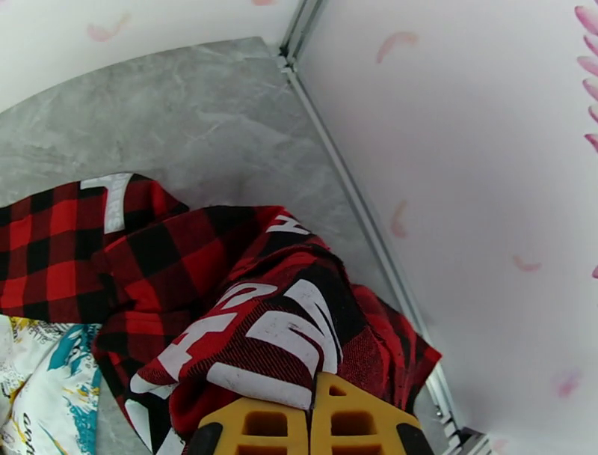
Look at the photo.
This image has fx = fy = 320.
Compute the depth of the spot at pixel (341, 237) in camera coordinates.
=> The spot at pixel (341, 237) sits about 14.8 inches away.
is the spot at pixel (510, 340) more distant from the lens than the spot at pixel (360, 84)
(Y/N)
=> N
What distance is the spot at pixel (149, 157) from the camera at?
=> 12.8 inches, roughly.
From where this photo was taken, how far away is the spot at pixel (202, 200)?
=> The spot at pixel (202, 200) sits about 13.1 inches away.
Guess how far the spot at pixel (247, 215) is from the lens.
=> Estimated at 11.4 inches.
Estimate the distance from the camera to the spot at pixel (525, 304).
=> Maybe 10.9 inches.
